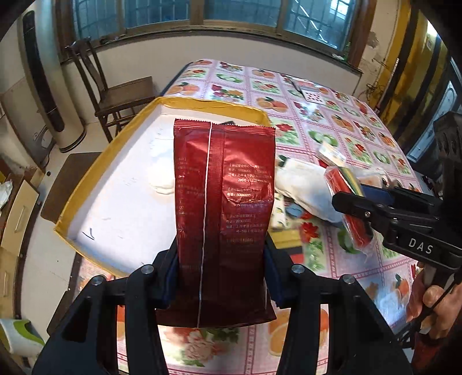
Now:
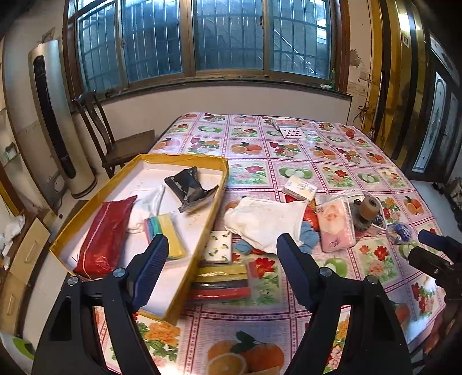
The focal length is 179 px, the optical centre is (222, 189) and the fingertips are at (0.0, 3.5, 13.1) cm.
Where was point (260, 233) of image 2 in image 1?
[314, 199]
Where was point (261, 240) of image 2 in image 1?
[316, 205]
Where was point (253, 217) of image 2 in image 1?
[306, 181]
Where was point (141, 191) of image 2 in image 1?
[165, 140]
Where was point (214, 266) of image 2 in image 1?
[272, 232]
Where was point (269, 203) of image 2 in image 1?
[314, 167]
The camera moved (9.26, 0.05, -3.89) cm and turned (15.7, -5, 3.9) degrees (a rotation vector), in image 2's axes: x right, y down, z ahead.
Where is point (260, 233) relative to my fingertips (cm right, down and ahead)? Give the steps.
In image 1: (314, 199)
Lens distortion: too large to triangulate
Depth ≈ 22.7 cm
Right of the camera ≈ 5.0 cm
Down from the camera ≈ 5.9 cm
From the fingertips = (right, down, depth) - fingertips = (5.0, 5.9, 22.7) - (0.0, 3.5, 13.1) = (5.0, 2.4, 9.6) cm
If I closed now, would that point be between the fingertips? no
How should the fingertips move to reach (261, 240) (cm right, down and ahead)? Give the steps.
In image 1: (316, 205)
Lens distortion: too large to triangulate
Depth ≈ 22.0 cm
Right of the camera ≈ 5.1 cm
Down from the camera ≈ 6.6 cm
From the fingertips = (right, down, depth) - fingertips = (5.1, 6.6, 22.0) - (0.0, 3.5, 13.1) = (5.1, 3.1, 8.9) cm
If I closed now, would that point be between the fingertips? no
